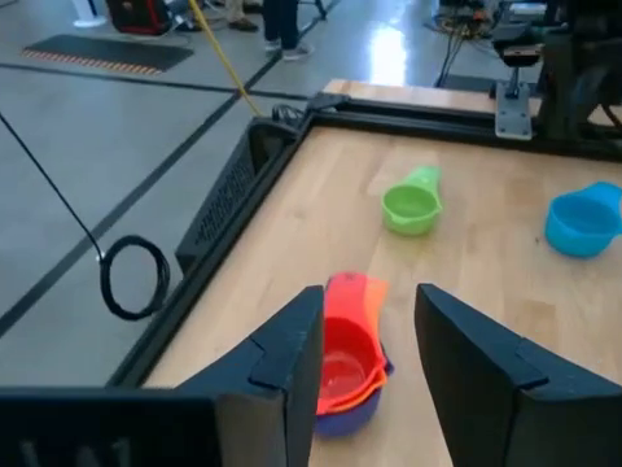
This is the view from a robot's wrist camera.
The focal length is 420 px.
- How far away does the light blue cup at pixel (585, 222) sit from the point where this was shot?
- 46.3 centimetres
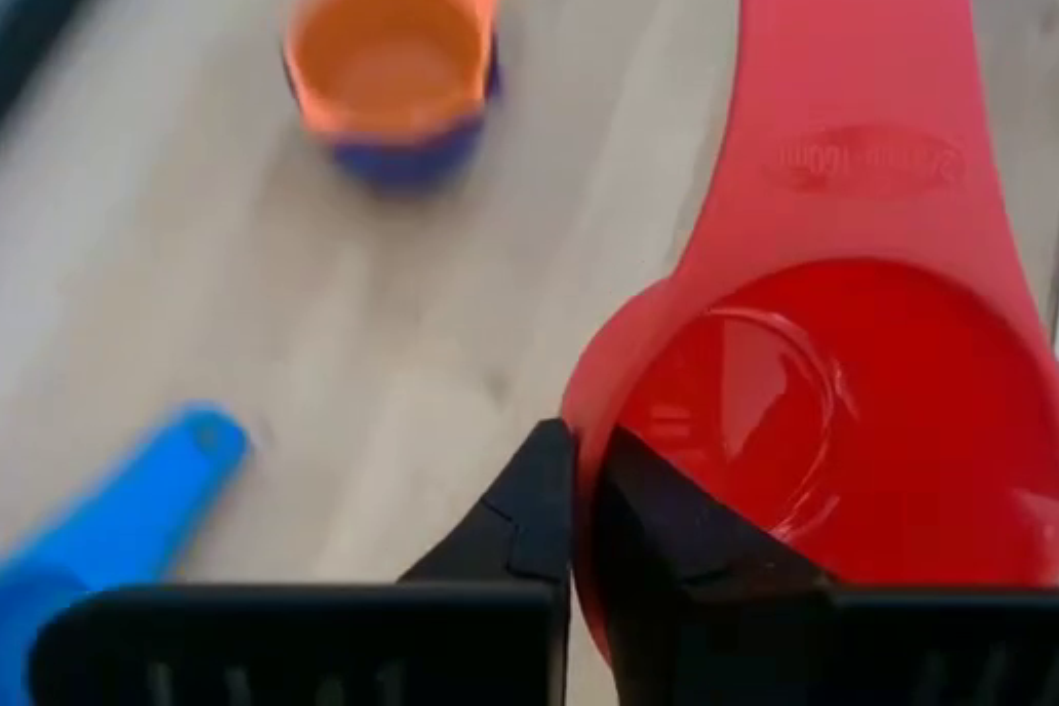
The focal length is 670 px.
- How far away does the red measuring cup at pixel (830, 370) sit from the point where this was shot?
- 12.4 centimetres
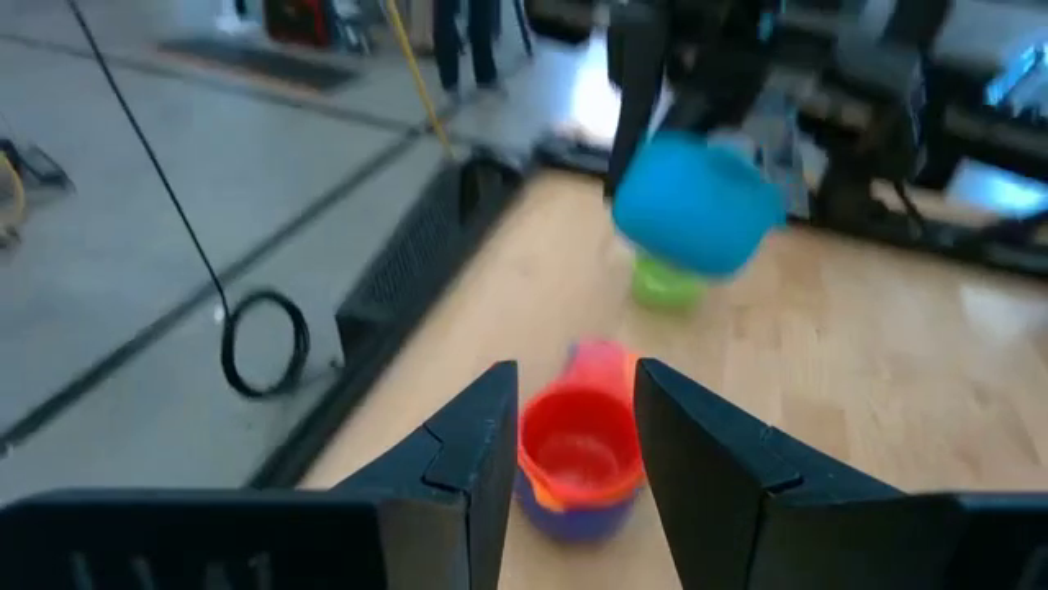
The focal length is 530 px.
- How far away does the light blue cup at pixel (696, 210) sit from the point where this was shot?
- 21.5 centimetres
